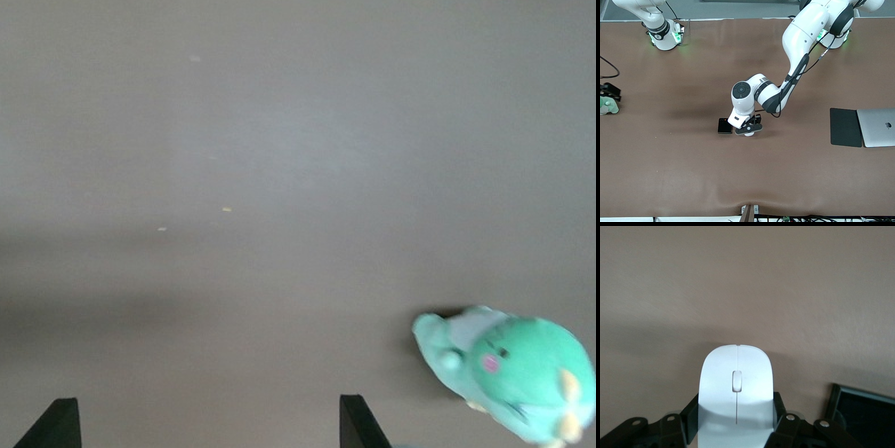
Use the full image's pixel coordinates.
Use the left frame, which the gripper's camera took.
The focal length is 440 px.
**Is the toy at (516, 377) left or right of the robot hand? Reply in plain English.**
Horizontally, the toy at (516, 377) is offset from the gripper to the right.

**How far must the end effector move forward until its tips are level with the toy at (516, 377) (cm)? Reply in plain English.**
Along the gripper's pointing direction, the toy at (516, 377) lies ahead of the fingertips by 23 centimetres.

